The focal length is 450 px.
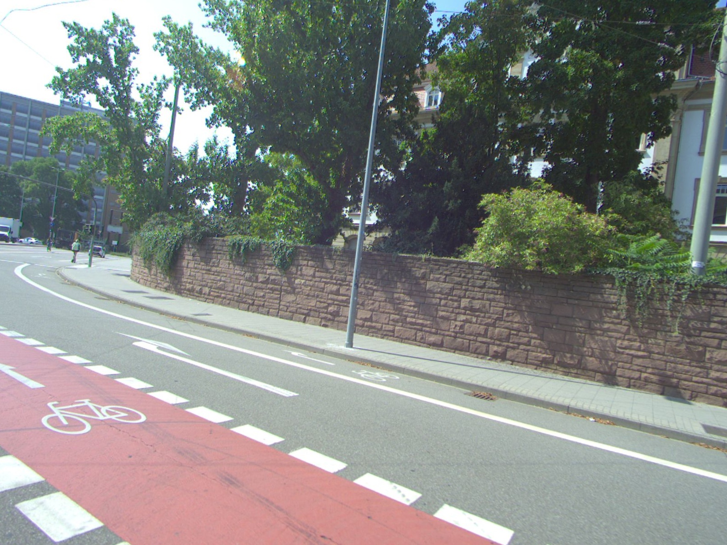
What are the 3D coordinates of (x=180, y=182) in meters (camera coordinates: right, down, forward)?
(-13.83, -6.53, 33.71)

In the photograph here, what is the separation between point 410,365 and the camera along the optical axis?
8.99 m

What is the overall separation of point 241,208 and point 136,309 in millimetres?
18967

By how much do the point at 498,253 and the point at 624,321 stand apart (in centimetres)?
296

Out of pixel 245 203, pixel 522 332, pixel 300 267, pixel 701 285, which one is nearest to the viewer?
pixel 701 285

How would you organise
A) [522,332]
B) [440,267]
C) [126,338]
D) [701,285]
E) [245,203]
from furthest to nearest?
[245,203]
[440,267]
[522,332]
[701,285]
[126,338]

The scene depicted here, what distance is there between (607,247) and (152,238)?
60.0 feet

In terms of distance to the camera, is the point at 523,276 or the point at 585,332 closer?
the point at 585,332

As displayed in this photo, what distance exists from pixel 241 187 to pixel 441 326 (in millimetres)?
22994

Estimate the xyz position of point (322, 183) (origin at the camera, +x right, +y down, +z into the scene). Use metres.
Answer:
(-1.56, -3.22, 16.94)

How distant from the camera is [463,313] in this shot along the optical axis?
11533 mm

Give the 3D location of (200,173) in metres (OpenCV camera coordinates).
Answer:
(-10.74, -6.27, 29.46)

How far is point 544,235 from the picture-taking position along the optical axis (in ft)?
34.3

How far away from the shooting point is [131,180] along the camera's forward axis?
2850 centimetres

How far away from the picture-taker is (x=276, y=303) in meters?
14.8

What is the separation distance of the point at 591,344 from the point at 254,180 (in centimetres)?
2852

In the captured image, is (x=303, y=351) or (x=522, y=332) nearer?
(x=303, y=351)

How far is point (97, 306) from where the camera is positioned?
497 inches

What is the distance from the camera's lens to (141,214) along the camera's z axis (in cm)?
2690

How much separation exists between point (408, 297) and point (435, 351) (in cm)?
177

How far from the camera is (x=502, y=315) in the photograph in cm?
1095

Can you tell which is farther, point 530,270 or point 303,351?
point 530,270

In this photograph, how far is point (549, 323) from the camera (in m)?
10.4
